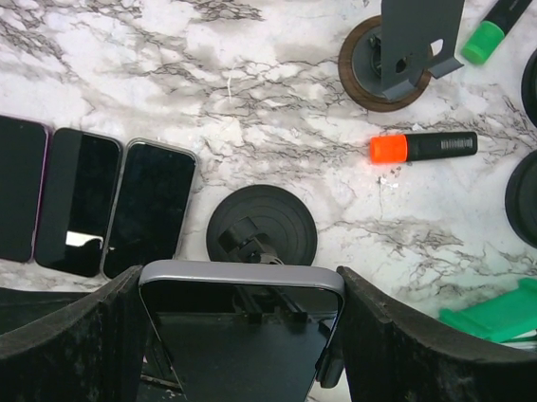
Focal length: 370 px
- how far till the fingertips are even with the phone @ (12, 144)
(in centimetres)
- 22.3 cm
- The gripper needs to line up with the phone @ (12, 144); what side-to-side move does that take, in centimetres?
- left: 23.9 cm
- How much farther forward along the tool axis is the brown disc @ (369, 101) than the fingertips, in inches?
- 9.9 in
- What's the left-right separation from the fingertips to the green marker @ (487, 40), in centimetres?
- right: 22.9 cm
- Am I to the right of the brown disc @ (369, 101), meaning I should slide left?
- no
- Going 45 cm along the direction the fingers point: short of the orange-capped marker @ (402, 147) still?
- no
